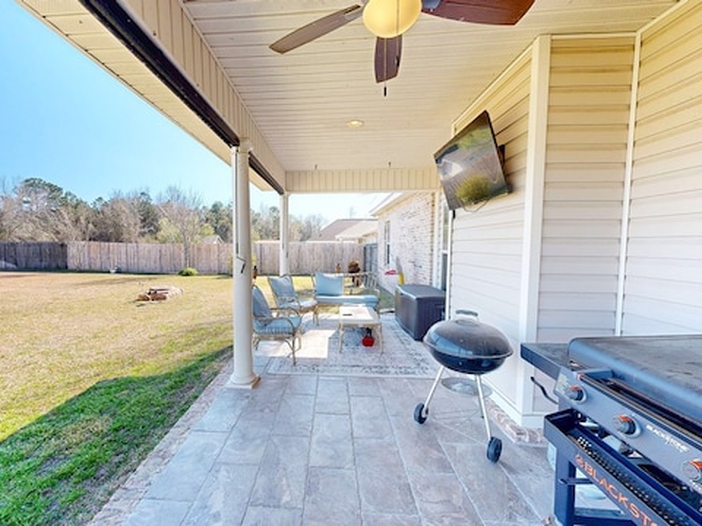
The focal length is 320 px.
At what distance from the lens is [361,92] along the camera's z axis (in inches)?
119

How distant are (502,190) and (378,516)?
237 centimetres

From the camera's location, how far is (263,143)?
163 inches

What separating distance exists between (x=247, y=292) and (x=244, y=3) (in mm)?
2265

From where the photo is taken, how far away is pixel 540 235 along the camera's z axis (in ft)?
8.26

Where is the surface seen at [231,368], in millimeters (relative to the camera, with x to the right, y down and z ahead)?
(-1377, 1203, 3508)

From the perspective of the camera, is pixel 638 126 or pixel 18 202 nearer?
pixel 638 126

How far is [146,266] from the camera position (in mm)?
14133

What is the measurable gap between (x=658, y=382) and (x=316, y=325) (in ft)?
15.3

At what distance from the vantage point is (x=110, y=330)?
4885mm

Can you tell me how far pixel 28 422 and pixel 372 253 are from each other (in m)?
12.0

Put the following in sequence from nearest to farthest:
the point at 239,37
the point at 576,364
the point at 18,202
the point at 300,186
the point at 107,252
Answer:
the point at 576,364
the point at 239,37
the point at 300,186
the point at 107,252
the point at 18,202

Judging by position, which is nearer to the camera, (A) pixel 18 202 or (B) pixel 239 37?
(B) pixel 239 37

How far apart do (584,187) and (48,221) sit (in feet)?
83.8

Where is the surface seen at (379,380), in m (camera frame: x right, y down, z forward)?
(0.25, 1.22, 3.42)

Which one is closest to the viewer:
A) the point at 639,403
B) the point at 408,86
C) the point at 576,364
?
the point at 639,403

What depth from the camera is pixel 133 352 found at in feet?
13.0

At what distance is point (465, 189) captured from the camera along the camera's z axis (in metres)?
3.19

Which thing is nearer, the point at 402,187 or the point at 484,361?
the point at 484,361

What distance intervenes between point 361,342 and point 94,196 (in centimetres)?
2357

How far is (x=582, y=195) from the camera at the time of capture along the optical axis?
8.28ft

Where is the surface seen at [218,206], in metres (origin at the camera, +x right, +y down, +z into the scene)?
(-10.10, -4.20, 23.09)

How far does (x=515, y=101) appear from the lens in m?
2.72
